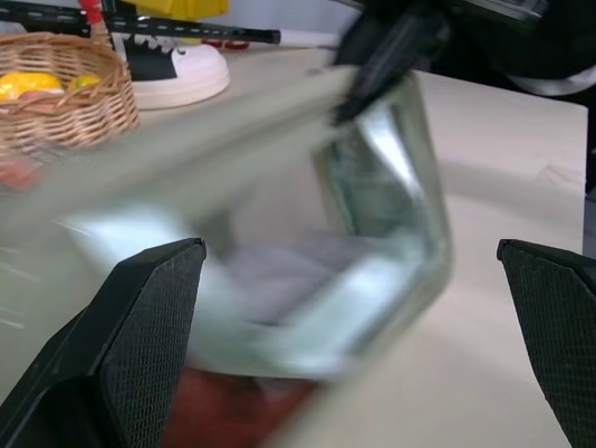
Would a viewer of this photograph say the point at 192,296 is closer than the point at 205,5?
Yes

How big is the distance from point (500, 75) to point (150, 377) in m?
0.924

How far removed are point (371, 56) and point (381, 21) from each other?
24 millimetres

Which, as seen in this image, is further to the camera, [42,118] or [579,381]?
[42,118]

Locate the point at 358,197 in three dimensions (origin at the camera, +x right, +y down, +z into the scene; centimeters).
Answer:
(3.4, -1.5, 24.1)

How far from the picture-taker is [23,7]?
1.515 ft

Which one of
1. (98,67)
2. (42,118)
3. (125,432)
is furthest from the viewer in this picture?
(98,67)

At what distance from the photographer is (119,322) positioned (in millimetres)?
65

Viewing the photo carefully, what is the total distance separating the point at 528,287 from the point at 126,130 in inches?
16.88

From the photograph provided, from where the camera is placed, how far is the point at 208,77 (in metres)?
0.604

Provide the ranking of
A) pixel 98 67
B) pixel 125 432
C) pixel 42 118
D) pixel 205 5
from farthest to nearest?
pixel 205 5 > pixel 98 67 > pixel 42 118 > pixel 125 432

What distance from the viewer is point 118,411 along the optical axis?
0.204ft

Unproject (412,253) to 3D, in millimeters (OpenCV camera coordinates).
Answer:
(64, 16, 243)

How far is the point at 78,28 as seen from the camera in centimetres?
48.5

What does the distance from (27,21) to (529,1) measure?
1.609 feet

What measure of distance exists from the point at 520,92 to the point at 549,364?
896mm

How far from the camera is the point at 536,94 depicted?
2.717ft

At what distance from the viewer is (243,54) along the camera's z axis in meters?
0.801

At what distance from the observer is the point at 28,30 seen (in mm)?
484

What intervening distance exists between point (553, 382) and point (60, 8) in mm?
564

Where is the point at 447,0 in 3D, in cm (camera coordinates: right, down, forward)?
(7.0, -10.6, 20.3)

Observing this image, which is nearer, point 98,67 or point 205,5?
point 98,67

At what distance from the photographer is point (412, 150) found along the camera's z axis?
0.749ft
